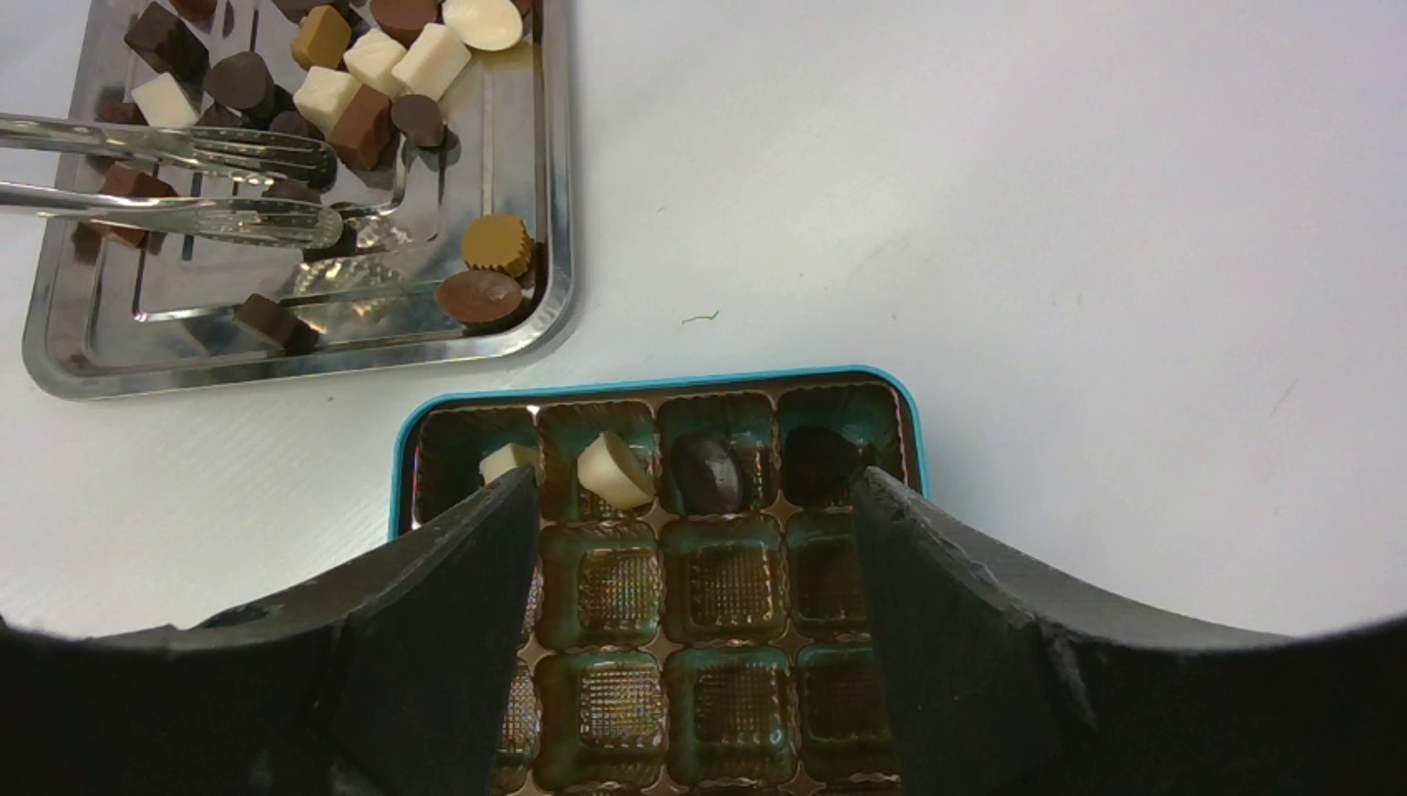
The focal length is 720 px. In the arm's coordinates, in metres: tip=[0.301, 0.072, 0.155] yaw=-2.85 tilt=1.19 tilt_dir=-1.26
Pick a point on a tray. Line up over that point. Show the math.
Tray: pixel (130, 330)
Where the gripper would land: (714, 546)
Gap right in the picture ≈ -0.278 m
Gap up in the picture ≈ 0.105 m
Picture right, in the arm's axes = (cos(yaw), sin(yaw)) = (cos(-2.85), sin(-2.85)) = (-0.958, -0.287)
Picture up, in the arm's axes = (-sin(yaw), cos(yaw)) = (0.287, -0.958)
Move = gap right * picture right + gap up * picture up = -0.278 * (-0.958, -0.287) + 0.105 * (0.287, -0.958) = (0.296, -0.021) m
Target = tip + move = (0.301, 0.072) + (0.296, -0.021) = (0.597, 0.051) m
Distance to move = sqrt(0.296^2 + (-0.021)^2) = 0.297 m
Lined up before moving (within 0.02 m)? 0.297 >= 0.02, so no
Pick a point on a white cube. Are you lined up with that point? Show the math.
White cube: pixel (432, 65)
Where the gripper would land: (714, 546)
Gap right in the picture ≈ -0.136 m
Gap up in the picture ≈ 0.232 m
Picture right, in the arm's axes = (cos(yaw), sin(yaw)) = (cos(-2.85), sin(-2.85)) = (-0.958, -0.287)
Picture up, in the arm's axes = (-sin(yaw), cos(yaw)) = (0.287, -0.958)
Move = gap right * picture right + gap up * picture up = -0.136 * (-0.958, -0.287) + 0.232 * (0.287, -0.958) = (0.197, -0.183) m
Target = tip + move = (0.301, 0.072) + (0.197, -0.183) = (0.498, -0.111) m
Distance to move = sqrt(0.197^2 + (-0.183)^2) = 0.269 m
Lined up (within 0.02 m)? 0.269 >= 0.02, so no
